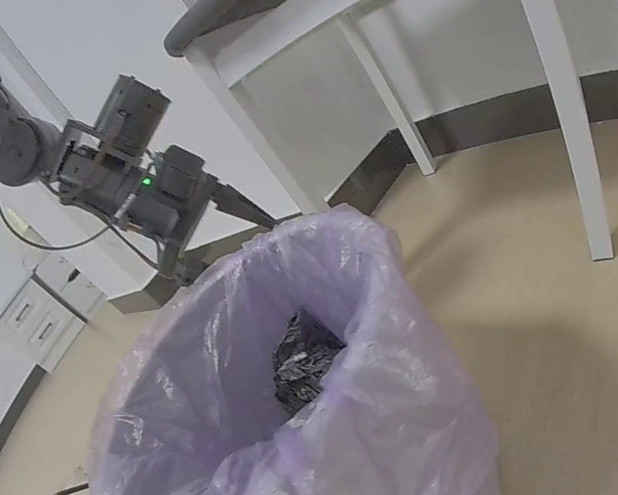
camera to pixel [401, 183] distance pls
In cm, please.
88.1 cm.

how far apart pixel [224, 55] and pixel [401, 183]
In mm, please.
533 mm.

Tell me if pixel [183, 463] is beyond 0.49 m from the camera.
No.

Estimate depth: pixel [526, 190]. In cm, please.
57.4 cm.

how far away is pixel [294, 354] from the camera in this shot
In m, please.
0.314 m.

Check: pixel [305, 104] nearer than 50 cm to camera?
No.

